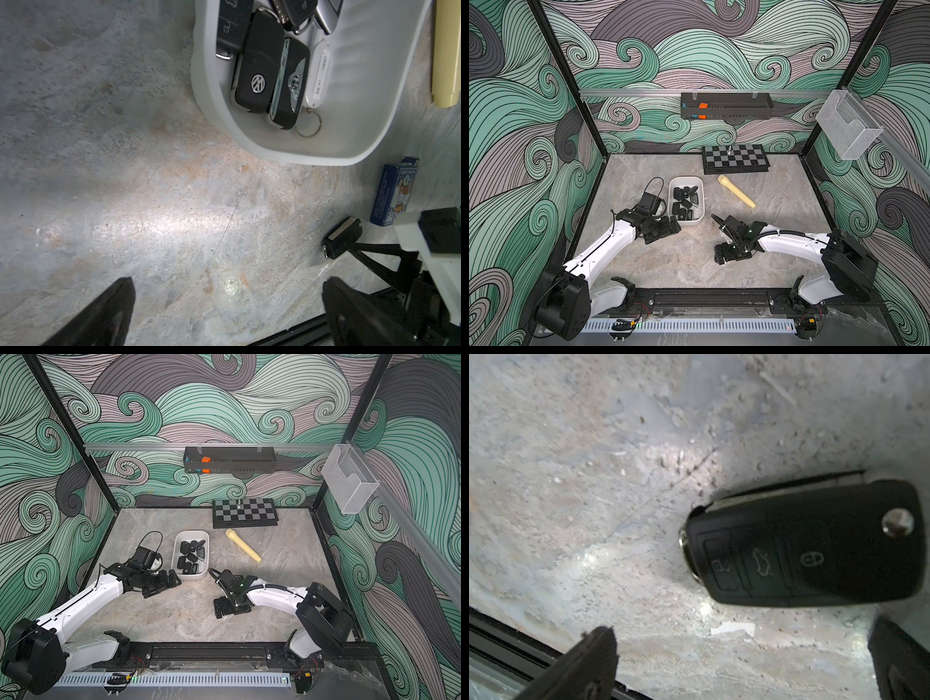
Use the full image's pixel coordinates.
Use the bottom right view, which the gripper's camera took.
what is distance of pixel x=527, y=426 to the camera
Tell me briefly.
I'd estimate 10.9 cm.
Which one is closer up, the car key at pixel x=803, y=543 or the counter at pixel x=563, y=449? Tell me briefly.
The car key is nearer.
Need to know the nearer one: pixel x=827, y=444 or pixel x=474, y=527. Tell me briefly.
Should be pixel x=827, y=444.
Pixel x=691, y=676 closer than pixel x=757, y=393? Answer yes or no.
no
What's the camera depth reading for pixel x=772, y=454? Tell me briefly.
7.7 cm or so.
